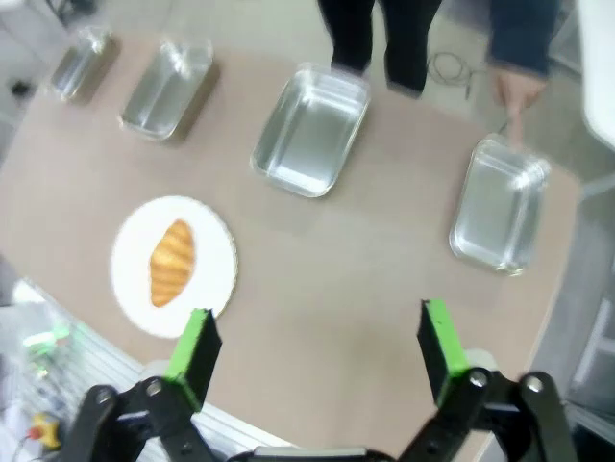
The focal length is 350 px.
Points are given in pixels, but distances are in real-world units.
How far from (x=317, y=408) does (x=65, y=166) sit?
0.663 m

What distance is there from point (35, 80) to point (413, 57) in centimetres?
249.5

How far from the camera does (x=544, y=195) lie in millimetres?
477

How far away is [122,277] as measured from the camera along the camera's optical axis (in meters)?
0.527

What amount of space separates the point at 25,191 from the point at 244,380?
640mm

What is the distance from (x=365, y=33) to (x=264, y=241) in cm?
91.8

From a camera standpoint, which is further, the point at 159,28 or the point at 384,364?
the point at 159,28

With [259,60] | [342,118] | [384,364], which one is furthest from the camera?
[259,60]

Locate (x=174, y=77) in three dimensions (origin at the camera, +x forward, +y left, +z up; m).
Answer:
(0.567, 0.249, 0.298)

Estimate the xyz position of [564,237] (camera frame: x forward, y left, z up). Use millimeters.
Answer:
(465, -424, 1)

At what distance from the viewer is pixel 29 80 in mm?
1748

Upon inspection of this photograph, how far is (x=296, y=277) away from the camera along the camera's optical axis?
0.508 meters

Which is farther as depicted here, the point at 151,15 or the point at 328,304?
the point at 151,15

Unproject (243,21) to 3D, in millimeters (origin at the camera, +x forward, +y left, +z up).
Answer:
(1619, 352, 1178)

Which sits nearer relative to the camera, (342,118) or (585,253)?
(342,118)

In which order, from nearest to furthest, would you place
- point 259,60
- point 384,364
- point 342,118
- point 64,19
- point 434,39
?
point 384,364, point 342,118, point 259,60, point 434,39, point 64,19

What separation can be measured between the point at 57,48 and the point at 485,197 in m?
2.929

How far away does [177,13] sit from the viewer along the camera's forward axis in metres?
1.688

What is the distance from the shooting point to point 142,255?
20.83 inches

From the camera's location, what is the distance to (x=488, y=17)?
1436 mm

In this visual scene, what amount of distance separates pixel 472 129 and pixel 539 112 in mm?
1259

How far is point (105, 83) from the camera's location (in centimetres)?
59.9

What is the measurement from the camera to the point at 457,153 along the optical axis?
500 millimetres
